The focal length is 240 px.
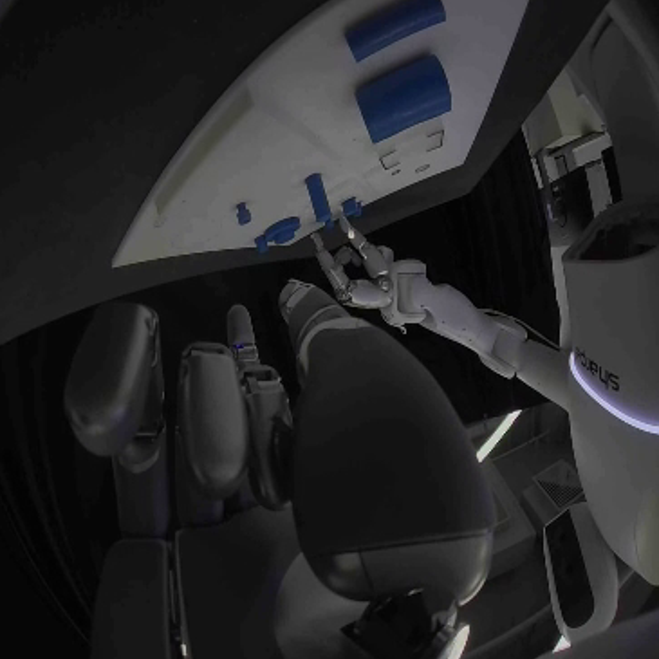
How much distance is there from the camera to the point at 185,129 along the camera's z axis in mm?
117

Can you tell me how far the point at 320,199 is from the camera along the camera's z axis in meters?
0.222

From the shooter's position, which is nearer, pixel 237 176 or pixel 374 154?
pixel 237 176

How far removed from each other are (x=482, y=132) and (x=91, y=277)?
514 millimetres

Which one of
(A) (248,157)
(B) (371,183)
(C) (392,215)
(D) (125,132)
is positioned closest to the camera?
(D) (125,132)

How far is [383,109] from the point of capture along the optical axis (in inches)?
5.28

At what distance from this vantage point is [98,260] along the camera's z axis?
176 mm

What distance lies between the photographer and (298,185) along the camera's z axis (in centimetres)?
22.9

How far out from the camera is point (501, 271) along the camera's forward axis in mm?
1297

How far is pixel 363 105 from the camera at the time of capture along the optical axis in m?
0.137

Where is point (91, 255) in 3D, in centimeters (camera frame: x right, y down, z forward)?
(-22.7, -6.5, 16.0)

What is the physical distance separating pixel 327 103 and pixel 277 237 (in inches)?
9.30

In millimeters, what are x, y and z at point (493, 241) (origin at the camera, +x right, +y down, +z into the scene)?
(994, -439, 1273)

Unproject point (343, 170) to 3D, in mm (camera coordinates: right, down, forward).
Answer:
(19, -147, 263)

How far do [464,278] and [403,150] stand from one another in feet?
4.699

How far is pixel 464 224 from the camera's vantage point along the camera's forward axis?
1329 millimetres

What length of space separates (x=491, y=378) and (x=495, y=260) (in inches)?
24.06

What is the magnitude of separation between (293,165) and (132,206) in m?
0.137

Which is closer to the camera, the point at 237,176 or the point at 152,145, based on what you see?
the point at 152,145

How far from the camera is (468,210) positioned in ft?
4.251

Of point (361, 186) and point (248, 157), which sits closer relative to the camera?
point (248, 157)

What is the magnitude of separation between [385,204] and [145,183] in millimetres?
477

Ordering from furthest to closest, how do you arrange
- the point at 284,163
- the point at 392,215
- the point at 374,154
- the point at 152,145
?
the point at 392,215, the point at 374,154, the point at 284,163, the point at 152,145
